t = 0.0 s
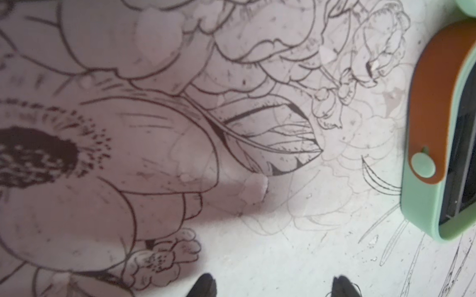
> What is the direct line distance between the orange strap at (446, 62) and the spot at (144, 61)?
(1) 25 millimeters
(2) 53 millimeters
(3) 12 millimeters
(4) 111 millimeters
4
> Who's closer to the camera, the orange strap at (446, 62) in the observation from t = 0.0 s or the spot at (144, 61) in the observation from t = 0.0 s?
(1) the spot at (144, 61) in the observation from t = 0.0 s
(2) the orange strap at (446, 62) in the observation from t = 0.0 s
1
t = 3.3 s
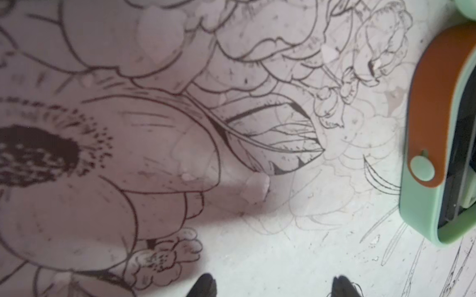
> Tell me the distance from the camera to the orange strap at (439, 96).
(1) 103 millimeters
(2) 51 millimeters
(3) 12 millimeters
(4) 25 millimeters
1
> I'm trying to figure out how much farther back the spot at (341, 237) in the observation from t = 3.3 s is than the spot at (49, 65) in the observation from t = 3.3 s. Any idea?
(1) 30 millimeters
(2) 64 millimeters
2
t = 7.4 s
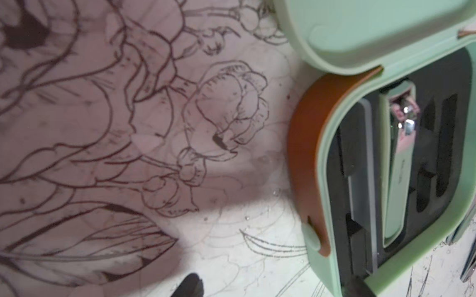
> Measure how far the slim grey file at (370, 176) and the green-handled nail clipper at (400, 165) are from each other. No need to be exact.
16 millimeters
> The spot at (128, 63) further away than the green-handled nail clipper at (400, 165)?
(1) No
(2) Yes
1
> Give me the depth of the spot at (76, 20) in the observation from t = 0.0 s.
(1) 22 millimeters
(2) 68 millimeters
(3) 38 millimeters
2
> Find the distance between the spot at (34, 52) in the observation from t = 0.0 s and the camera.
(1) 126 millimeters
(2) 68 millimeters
2
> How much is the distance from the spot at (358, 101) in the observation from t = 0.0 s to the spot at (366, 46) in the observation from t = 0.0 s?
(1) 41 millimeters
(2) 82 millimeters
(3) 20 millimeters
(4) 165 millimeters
3
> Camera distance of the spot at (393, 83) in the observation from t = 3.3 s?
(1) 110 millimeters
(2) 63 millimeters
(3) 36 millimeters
1
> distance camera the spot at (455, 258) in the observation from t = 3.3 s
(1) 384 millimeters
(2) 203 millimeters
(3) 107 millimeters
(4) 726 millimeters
2
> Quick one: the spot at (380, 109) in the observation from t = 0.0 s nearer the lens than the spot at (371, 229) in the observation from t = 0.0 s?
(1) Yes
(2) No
1
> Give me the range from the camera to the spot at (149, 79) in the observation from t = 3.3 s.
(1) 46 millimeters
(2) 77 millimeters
2
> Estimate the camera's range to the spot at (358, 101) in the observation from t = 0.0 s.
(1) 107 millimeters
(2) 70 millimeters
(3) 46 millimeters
1
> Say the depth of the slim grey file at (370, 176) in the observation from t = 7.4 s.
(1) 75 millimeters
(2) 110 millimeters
2
